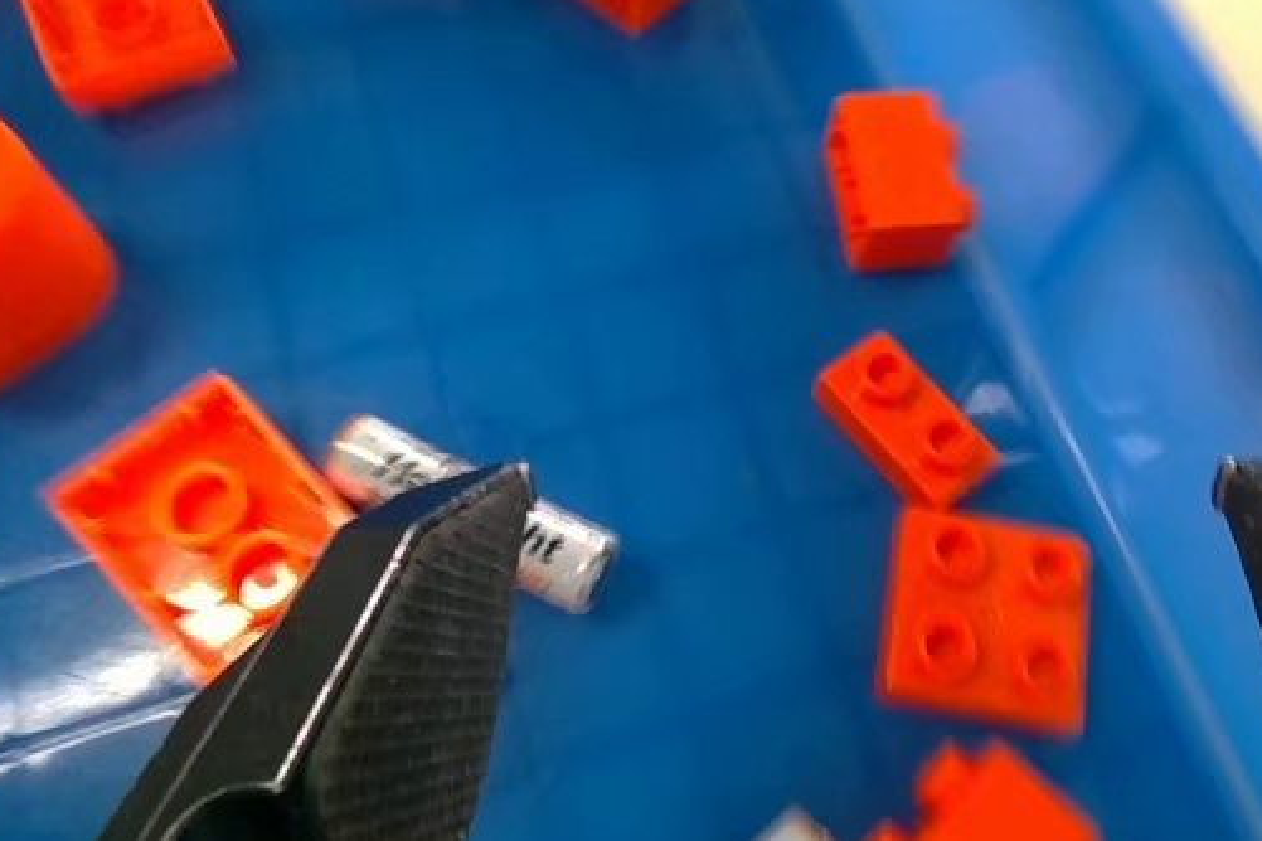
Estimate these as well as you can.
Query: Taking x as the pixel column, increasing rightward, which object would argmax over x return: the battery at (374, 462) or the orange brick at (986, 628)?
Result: The orange brick
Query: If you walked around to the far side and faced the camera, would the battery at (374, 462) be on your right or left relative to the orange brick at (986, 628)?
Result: Right
